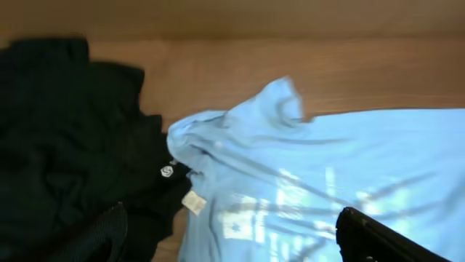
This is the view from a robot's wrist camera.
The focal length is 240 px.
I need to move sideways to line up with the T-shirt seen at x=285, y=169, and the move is nine centimetres to the right.
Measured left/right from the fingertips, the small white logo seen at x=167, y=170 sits ten centimetres to the left.
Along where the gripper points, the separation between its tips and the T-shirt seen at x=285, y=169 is twenty-eight centimetres.
